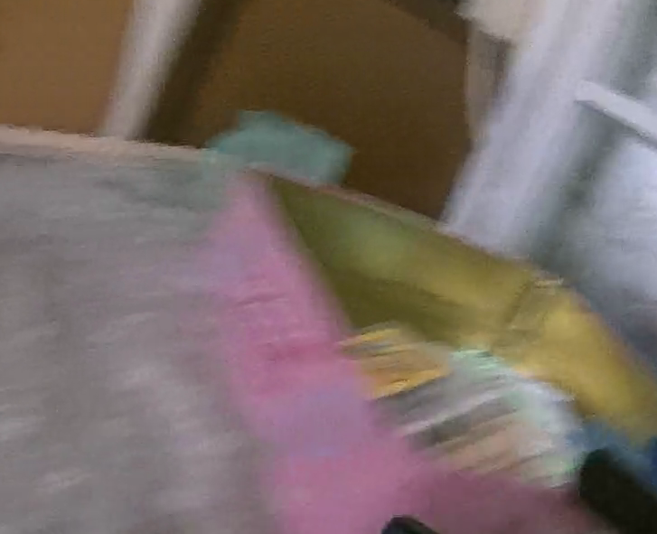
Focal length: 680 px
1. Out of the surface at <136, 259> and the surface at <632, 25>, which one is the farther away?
the surface at <632, 25>
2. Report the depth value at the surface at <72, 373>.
27.3 cm
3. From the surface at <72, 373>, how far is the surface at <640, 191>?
52.2 cm
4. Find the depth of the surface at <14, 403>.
23.8 cm
